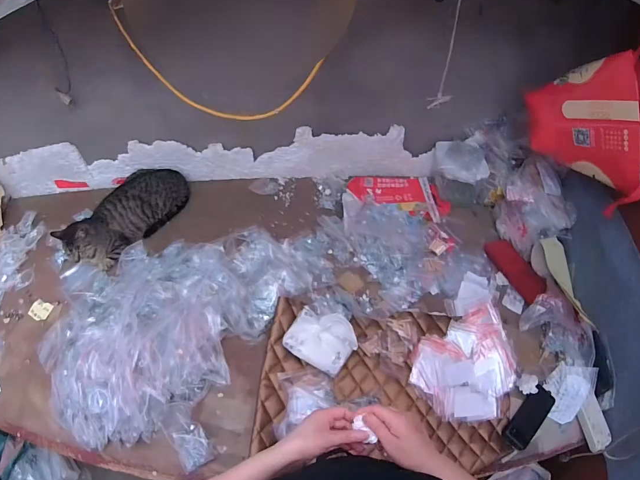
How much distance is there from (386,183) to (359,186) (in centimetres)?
8.9

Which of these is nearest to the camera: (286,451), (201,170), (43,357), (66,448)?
(286,451)

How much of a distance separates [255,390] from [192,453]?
0.667 ft

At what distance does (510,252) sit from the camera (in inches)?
35.40

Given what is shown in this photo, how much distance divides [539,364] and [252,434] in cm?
69.4

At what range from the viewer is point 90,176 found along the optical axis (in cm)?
107.1

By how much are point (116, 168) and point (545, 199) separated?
1.31 metres

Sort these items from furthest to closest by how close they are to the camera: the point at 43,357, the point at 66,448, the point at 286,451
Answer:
1. the point at 43,357
2. the point at 66,448
3. the point at 286,451

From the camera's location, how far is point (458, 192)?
963mm

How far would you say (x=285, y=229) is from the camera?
0.97 metres

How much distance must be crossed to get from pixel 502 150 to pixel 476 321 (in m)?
0.49

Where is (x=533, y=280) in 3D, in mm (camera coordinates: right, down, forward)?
(567, 110, 829)

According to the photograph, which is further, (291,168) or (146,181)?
(291,168)

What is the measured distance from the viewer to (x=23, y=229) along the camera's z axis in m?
1.01

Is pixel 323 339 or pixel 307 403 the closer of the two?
pixel 307 403

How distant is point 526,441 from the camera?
2.019ft

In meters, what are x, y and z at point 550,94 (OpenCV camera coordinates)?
(0.523, -0.321, 0.635)

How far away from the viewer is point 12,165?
3.223 feet

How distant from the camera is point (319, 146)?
3.344 feet

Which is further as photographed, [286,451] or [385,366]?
[385,366]

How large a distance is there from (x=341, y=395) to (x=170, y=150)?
850mm

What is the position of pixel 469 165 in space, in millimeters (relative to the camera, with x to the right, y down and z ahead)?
(409, -201, 907)

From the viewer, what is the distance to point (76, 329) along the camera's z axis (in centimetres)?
75.2
